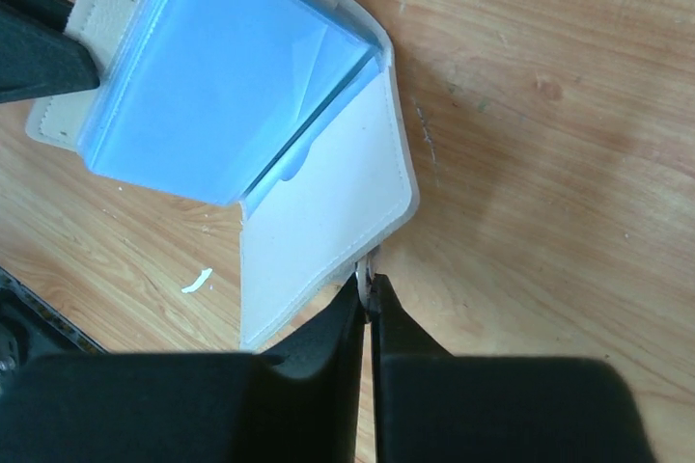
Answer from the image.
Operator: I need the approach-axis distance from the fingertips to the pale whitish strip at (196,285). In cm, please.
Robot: 4.5 centimetres.
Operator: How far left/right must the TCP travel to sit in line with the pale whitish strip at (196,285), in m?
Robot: 0.102 metres to the left.
